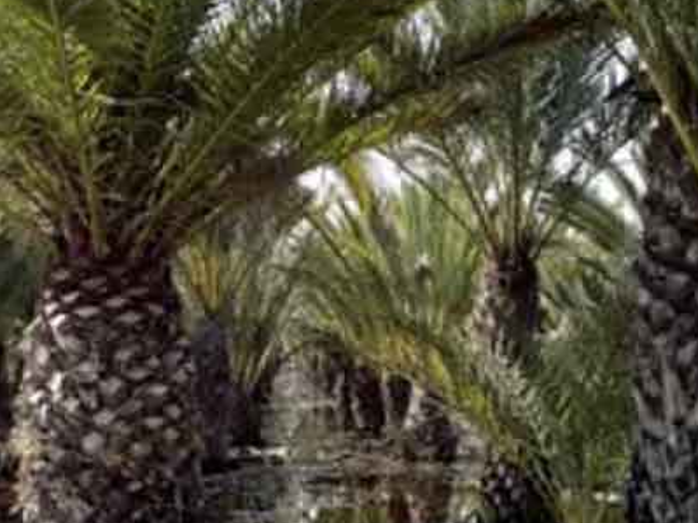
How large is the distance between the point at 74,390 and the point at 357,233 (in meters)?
8.39

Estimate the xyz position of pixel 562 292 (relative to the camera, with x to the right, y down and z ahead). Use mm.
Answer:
(2478, 374, 15927)

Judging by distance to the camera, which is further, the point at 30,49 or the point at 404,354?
the point at 404,354

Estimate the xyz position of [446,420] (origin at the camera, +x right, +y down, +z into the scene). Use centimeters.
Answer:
(118, 193, 1634)

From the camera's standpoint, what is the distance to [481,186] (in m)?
12.4

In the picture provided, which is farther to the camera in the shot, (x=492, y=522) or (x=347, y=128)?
(x=492, y=522)

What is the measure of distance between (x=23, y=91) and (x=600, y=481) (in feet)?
14.8

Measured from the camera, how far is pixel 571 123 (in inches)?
461

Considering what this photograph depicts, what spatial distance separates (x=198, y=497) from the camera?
27.1 feet

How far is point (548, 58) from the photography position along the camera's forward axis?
1030 centimetres

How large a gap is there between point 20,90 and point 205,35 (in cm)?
118

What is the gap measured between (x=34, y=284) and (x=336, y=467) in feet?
14.6

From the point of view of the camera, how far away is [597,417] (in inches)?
349

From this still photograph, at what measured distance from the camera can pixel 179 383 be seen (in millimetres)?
8140

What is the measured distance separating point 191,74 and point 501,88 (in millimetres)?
3498

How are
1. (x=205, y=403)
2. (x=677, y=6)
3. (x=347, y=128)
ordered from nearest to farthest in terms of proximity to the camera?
(x=677, y=6), (x=347, y=128), (x=205, y=403)

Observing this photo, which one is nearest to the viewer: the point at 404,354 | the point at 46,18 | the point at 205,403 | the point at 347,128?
the point at 46,18

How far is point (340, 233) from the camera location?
16.0 m

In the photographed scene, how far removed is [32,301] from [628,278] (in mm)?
9309

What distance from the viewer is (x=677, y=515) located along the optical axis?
21.1ft

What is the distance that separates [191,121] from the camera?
303 inches

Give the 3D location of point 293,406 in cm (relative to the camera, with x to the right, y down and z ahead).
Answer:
(-139, 358, 3305)

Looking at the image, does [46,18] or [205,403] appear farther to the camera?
[205,403]
